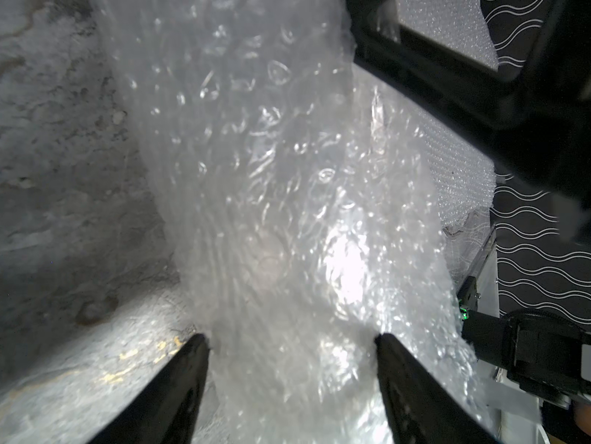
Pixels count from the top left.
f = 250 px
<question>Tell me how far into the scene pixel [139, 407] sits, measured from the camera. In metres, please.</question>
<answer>0.067 metres.</answer>
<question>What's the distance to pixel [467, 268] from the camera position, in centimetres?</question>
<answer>43.1 centimetres.</answer>
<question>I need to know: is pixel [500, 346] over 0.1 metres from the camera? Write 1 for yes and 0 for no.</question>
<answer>1</answer>
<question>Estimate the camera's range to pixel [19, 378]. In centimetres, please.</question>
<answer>9.3 centimetres.</answer>
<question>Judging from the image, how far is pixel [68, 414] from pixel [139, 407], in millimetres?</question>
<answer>68 millimetres.</answer>
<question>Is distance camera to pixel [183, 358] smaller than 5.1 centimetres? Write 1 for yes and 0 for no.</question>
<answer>0</answer>
